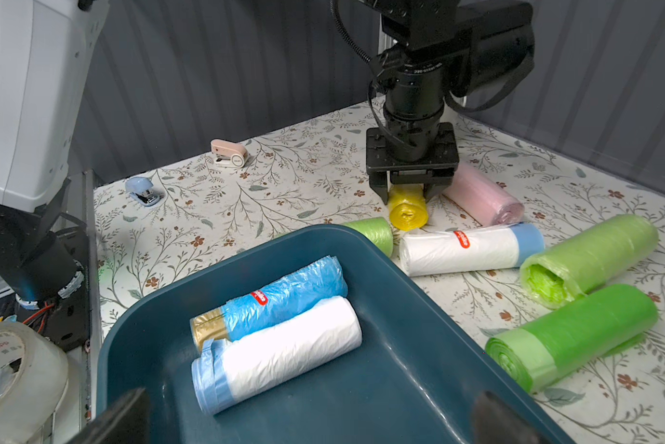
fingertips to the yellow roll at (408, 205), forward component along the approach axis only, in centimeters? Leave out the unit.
31.7
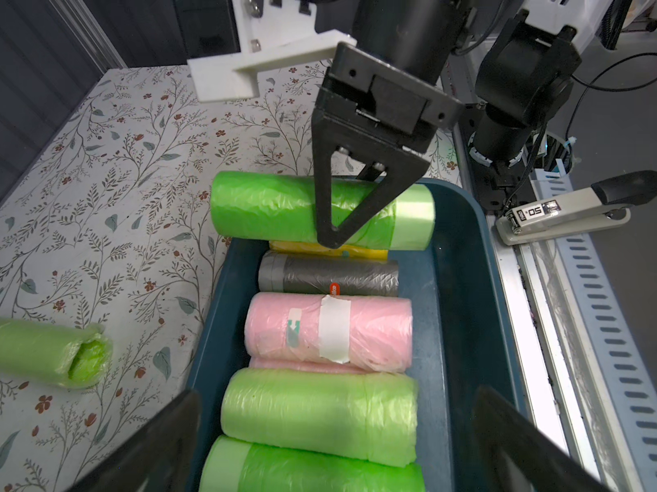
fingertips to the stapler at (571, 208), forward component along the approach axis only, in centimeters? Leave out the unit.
21.4
